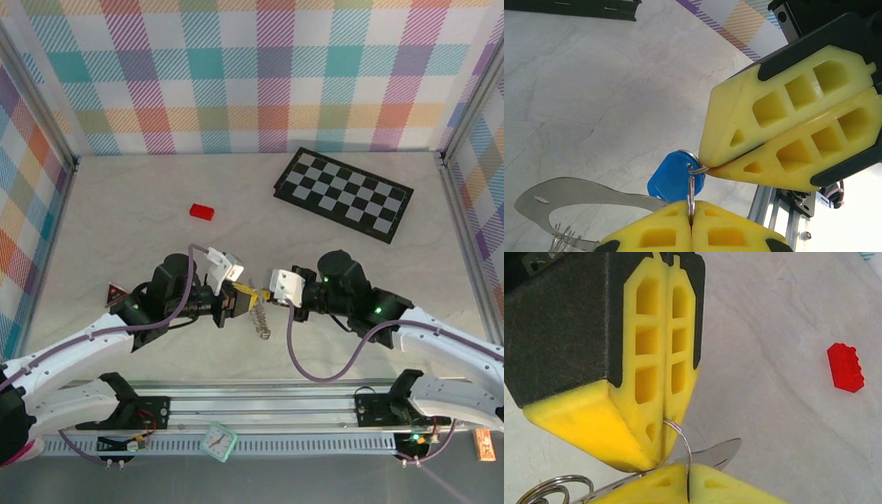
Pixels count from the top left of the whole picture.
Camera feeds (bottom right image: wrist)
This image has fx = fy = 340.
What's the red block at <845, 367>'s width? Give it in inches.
1.5 inches
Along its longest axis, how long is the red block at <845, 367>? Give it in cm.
I make the red block at <845, 367> about 6.9 centimeters.
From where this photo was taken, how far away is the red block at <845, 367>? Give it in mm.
Roughly 439 millimeters.
